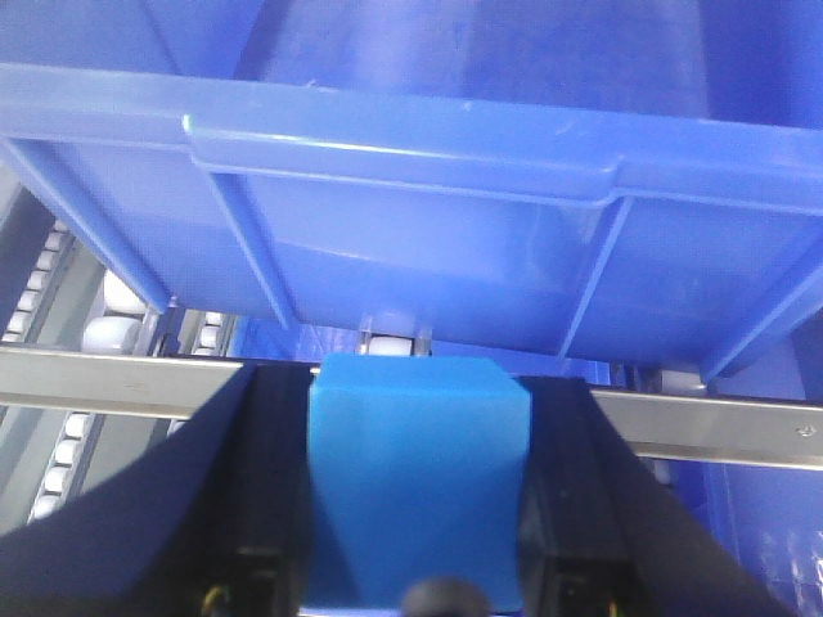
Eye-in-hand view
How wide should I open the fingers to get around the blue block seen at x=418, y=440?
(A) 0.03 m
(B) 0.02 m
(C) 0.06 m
A
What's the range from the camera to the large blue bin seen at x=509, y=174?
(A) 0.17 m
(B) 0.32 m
A
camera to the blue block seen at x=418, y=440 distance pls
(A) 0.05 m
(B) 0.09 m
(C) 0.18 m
B
